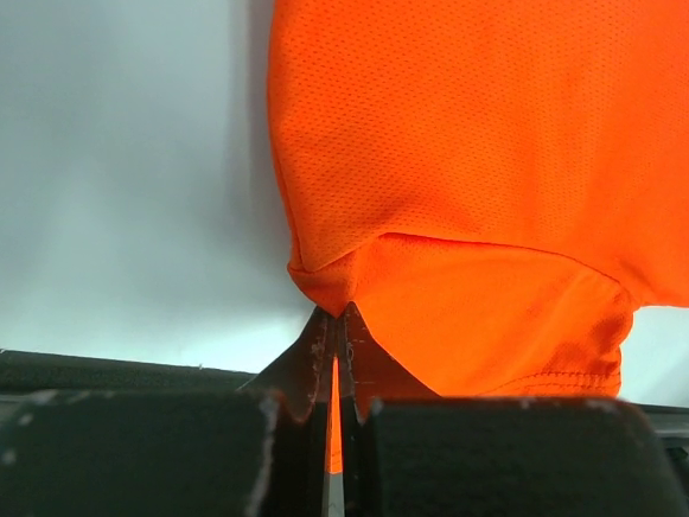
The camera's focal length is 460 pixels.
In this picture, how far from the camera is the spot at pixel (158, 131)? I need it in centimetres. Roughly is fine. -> About 10 centimetres.
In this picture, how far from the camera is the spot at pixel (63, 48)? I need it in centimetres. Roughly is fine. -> About 9 centimetres.
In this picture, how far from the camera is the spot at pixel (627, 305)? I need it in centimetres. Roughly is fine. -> About 22 centimetres.
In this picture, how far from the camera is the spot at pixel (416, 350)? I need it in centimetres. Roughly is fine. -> About 18 centimetres.
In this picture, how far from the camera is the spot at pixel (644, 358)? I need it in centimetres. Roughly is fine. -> About 31 centimetres.
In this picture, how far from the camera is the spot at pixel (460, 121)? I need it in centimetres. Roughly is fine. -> About 13 centimetres.
